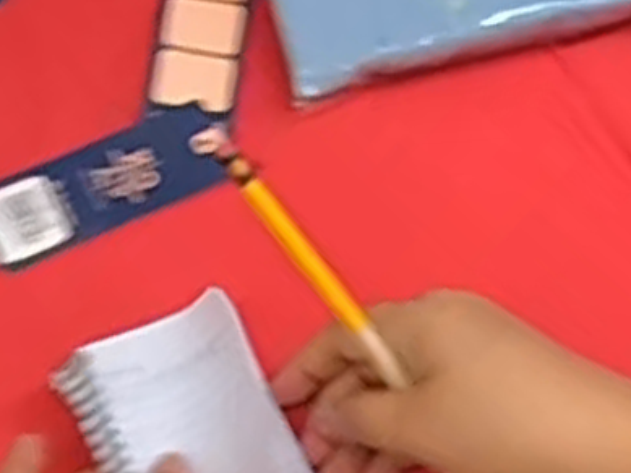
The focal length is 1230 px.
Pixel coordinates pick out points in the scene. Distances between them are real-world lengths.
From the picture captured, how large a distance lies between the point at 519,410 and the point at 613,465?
3.8cm

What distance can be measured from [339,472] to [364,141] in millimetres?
156

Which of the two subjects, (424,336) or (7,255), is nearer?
(424,336)

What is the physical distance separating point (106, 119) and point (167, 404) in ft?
0.50

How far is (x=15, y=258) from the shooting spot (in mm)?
557

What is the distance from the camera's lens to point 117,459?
50.1cm

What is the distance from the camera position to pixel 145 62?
1.963ft

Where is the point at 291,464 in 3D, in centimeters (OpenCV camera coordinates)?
(-1.1, 9.7, 52.5)

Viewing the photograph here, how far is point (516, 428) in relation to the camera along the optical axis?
450 millimetres

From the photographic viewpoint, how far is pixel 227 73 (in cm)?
59.9

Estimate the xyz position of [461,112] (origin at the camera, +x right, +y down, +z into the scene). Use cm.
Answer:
(6.7, -5.8, 58.4)

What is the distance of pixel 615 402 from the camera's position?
0.44 m

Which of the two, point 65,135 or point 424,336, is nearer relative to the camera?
point 424,336

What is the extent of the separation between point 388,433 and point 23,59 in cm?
26.2

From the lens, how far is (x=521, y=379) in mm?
454

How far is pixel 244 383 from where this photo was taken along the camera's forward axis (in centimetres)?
51.9

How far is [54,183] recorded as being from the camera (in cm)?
57.1

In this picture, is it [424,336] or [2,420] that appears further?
[2,420]

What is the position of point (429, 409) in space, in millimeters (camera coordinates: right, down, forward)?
(42, 65, 470)

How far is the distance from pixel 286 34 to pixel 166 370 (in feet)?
0.59

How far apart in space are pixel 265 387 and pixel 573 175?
0.18 m
